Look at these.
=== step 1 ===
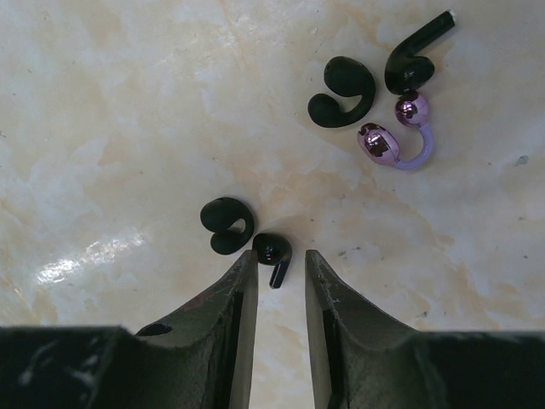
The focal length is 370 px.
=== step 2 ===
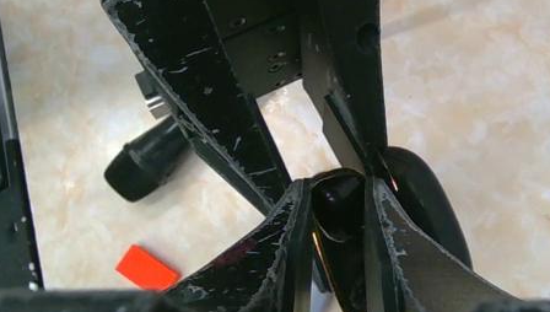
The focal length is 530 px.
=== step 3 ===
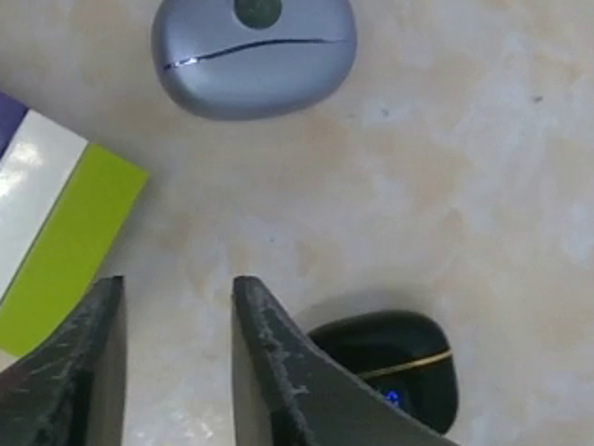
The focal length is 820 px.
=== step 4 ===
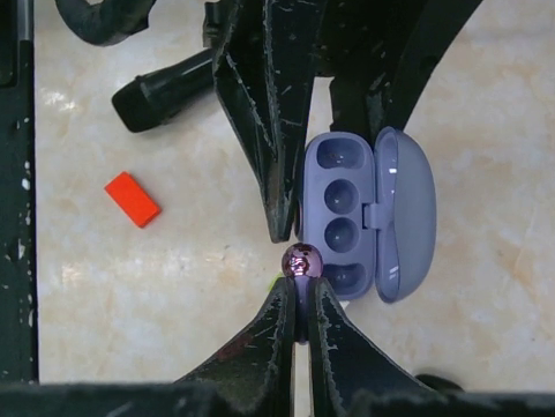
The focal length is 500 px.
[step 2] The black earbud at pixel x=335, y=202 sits 6 in from the camera.
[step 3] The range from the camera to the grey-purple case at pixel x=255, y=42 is 9 in.
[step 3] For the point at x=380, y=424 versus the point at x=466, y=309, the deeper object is the point at x=466, y=309.
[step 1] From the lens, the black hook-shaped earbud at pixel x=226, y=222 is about 7 in away.
